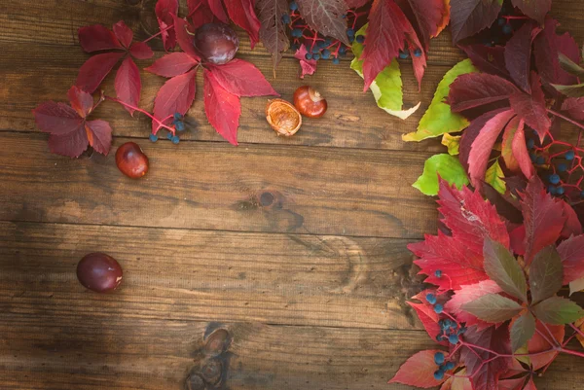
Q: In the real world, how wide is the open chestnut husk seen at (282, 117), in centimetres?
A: 2.6 cm or so.
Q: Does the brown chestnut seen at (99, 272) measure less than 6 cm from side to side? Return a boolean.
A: true
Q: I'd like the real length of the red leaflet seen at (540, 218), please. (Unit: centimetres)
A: I'd guess 6.5 cm.
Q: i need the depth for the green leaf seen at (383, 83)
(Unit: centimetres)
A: I'd estimate 69.7 cm.
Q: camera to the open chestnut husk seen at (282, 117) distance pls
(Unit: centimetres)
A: 70.2 cm or so.
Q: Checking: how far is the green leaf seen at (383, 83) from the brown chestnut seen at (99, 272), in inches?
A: Straight line: 11.0 in.
